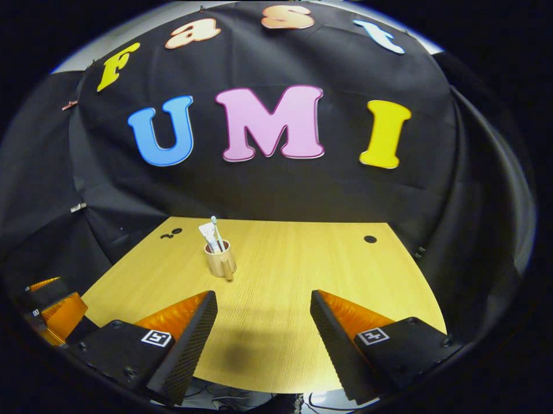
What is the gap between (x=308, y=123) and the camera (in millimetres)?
557

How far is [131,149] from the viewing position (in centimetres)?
58.9

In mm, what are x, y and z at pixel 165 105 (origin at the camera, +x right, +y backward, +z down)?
(-404, -501, -440)

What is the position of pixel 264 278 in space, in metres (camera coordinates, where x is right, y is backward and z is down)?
(-0.036, -0.577, 0.272)

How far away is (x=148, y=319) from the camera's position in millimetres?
74

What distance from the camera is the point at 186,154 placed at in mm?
624

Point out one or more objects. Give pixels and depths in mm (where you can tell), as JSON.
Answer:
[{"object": "toothbrush", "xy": [214, 221]}, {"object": "tabletop", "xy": [295, 259], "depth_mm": 658}]

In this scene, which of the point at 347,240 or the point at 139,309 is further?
the point at 347,240

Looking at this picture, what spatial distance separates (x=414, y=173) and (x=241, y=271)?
81.1 centimetres

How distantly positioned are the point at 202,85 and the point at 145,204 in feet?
2.216

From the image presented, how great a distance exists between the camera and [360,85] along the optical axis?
17.89 inches

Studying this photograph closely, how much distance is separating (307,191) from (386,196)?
0.341m

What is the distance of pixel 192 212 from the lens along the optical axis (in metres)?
0.788

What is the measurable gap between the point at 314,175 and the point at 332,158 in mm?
97

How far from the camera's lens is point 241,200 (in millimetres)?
742

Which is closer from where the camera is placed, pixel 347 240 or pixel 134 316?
pixel 134 316

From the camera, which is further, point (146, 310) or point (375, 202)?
point (375, 202)

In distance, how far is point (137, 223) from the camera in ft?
2.458
